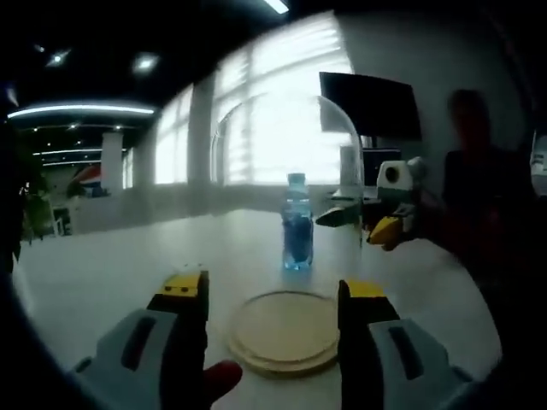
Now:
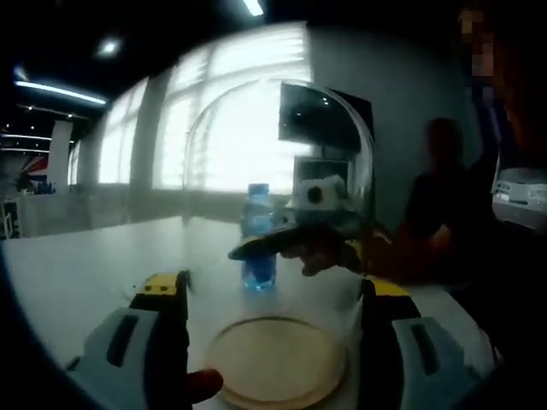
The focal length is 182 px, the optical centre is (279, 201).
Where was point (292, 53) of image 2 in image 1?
[328, 44]
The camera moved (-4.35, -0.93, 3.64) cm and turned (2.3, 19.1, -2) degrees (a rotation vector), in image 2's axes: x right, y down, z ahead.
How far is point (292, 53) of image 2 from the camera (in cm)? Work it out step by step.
Match in image 1: (328, 44)
Lens distortion: too large to triangulate
Estimated depth ~ 119.5 cm
